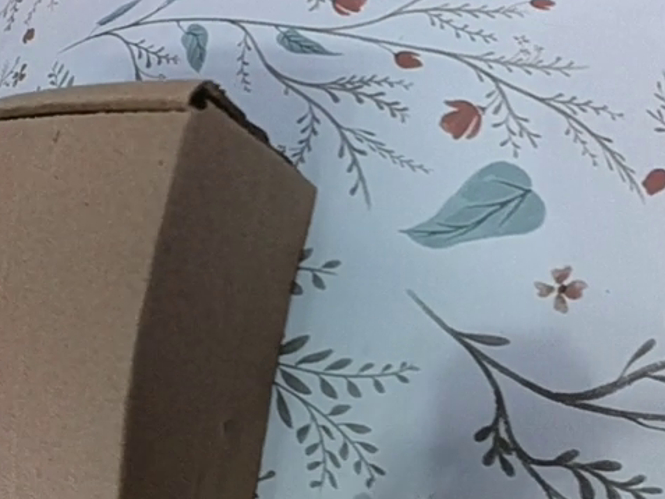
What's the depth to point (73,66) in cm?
Roughly 17.3 centimetres from the viewpoint.
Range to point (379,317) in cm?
Around 11.2 centimetres.
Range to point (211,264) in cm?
I'd estimate 8.6 centimetres.
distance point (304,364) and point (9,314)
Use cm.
Estimated: 7.0 centimetres.
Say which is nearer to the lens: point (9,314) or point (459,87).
Point (9,314), by the look of it.
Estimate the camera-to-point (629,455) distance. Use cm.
Roughly 8.7 centimetres from the viewpoint.
